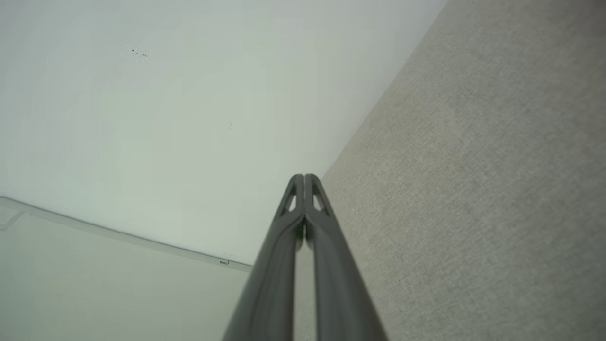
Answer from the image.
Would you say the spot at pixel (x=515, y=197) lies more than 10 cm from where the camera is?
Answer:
yes
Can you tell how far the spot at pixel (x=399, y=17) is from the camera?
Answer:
approximately 48.1 cm
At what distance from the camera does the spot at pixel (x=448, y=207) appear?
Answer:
approximately 19.1 cm
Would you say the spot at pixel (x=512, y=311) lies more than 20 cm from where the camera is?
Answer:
no
